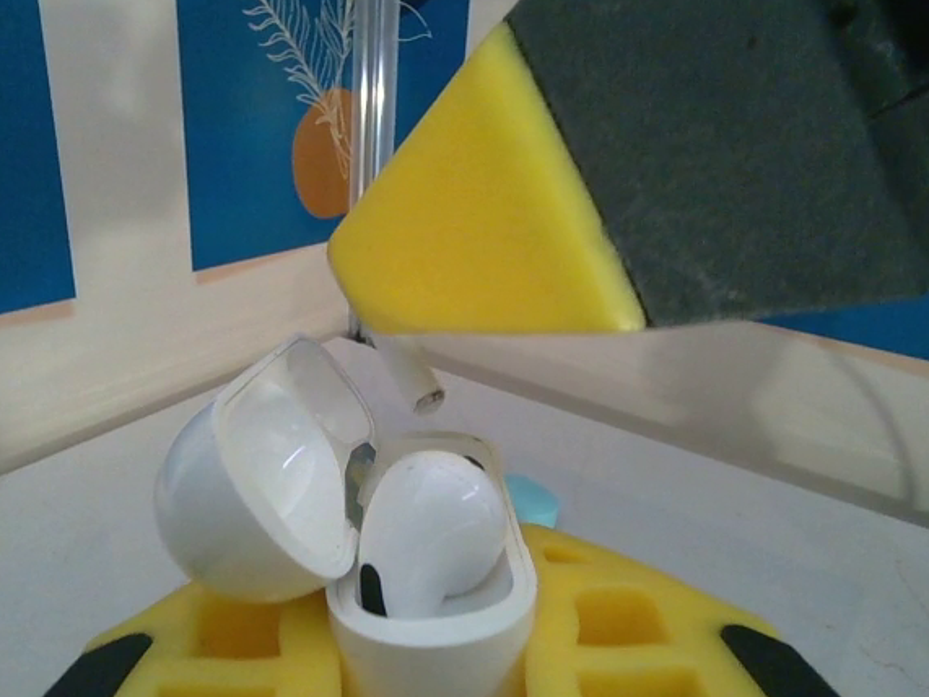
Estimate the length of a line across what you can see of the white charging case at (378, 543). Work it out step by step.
True size ~ 4.4 cm
Edges: (215, 401), (516, 664)
Size in the image = sqrt((516 - 215)**2 + (664 - 401)**2) = 400 px
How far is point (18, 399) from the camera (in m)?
0.558
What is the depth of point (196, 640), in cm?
7.2
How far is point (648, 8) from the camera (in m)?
0.063
